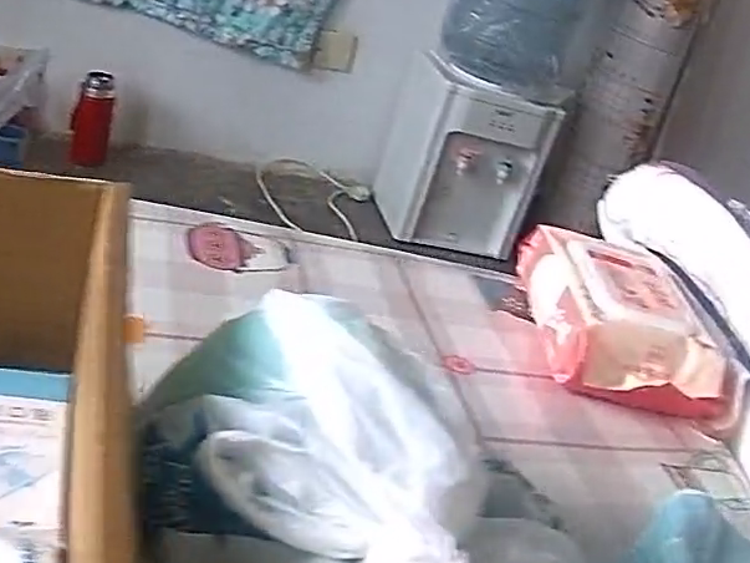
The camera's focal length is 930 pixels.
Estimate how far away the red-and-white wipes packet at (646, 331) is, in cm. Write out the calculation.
Physical size ≈ 14.3 cm
Endpoints: (529, 298), (727, 354)
Apparent size = √((727 - 529)² + (354 - 298)²) = 206 px
Distance = focal length · physical size / apparent size = 930 · 14.3 / 206 = 64.6 cm
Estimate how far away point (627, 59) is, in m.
1.841
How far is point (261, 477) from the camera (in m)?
0.305
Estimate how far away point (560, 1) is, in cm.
166.7
